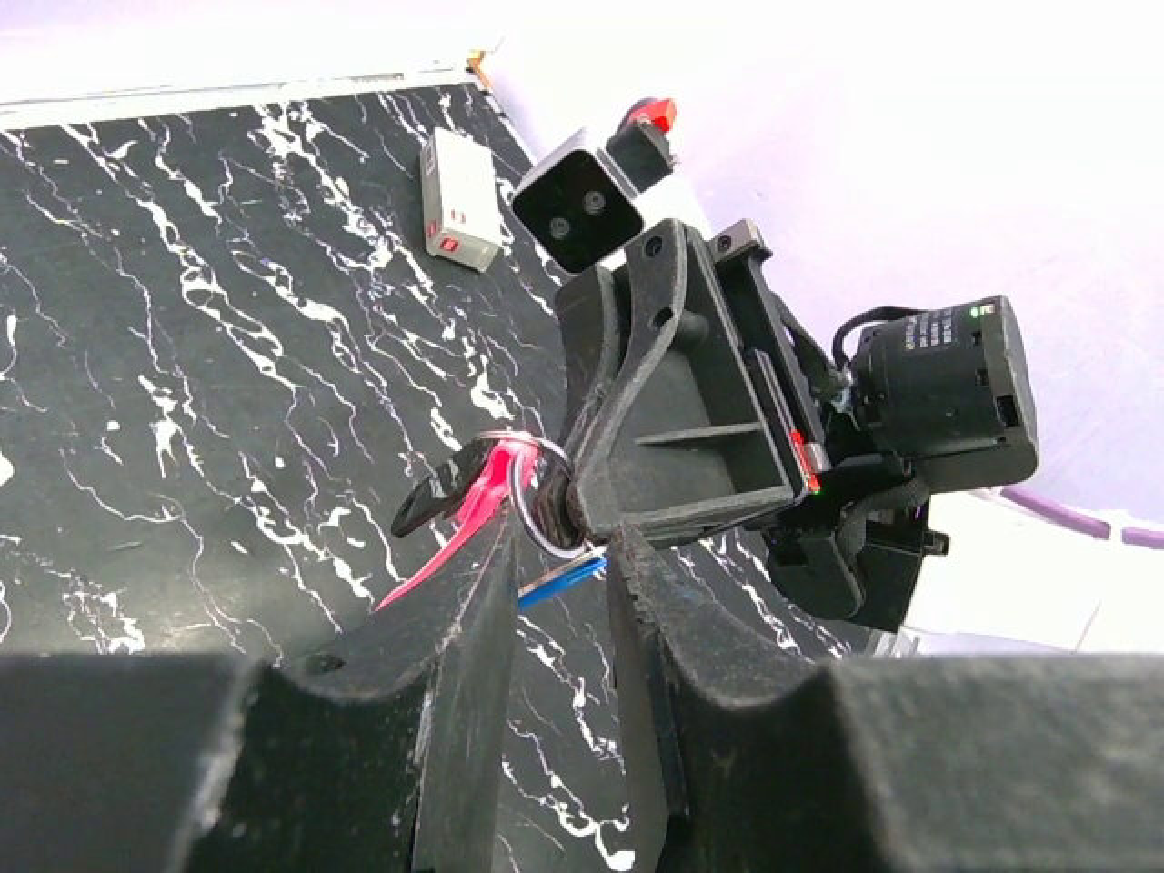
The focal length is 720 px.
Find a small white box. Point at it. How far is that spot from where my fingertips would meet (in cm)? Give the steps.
Where the fingertips would meet: pixel (560, 532), depth ≈ 14.9 cm
Small white box: pixel (459, 180), depth ≈ 59.6 cm
Ahead = object depth - fingertip depth = 59.6 - 14.9 = 44.7 cm
Right of the fingertips ≈ -9.0 cm
Down from the fingertips ≈ -23.7 cm
Total distance = sqrt(ahead^2 + right^2 + down^2) = sqrt(44.7^2 + (-9.0)^2 + (-23.7)^2) = 51.4 cm
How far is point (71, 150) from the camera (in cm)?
44.3
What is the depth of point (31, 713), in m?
0.032
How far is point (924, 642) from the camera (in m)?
0.747
